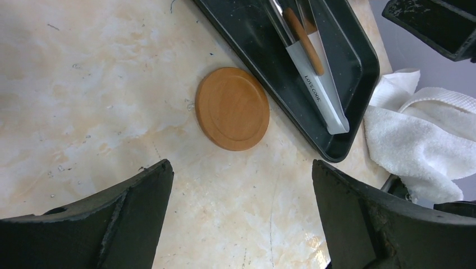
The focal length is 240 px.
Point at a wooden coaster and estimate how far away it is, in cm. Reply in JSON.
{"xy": [232, 106], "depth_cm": 25.6}
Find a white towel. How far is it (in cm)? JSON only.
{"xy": [420, 124], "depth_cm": 37.2}
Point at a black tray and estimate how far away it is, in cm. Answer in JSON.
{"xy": [238, 19], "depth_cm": 28.1}
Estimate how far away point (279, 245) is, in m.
0.28
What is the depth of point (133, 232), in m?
0.10
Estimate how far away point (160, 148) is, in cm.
21.4
